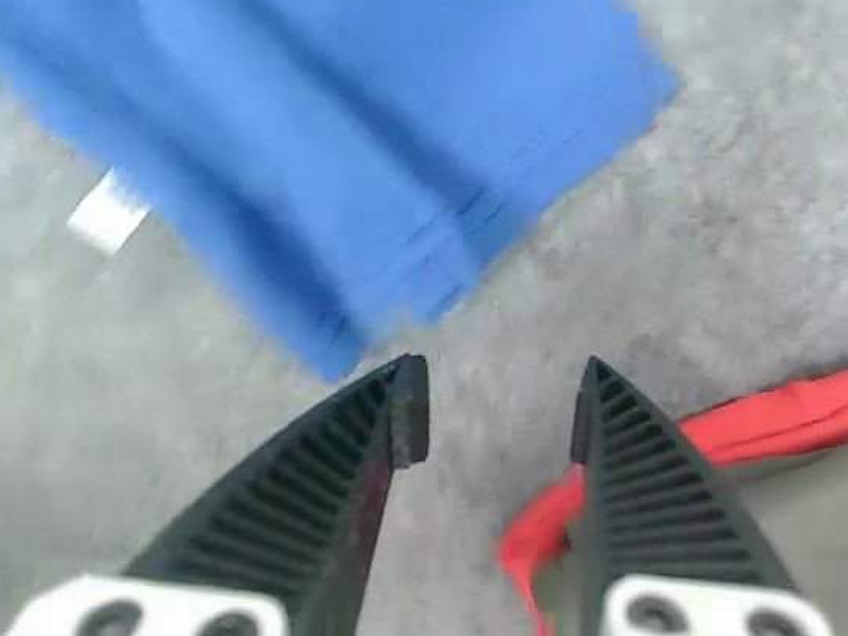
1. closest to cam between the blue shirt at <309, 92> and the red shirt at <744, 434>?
The blue shirt
